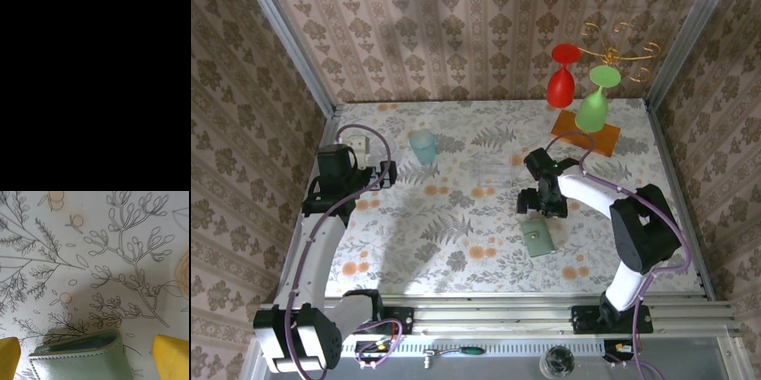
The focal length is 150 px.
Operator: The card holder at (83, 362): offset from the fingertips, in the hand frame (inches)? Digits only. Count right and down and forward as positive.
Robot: [-0.1, +1.0, +0.3]
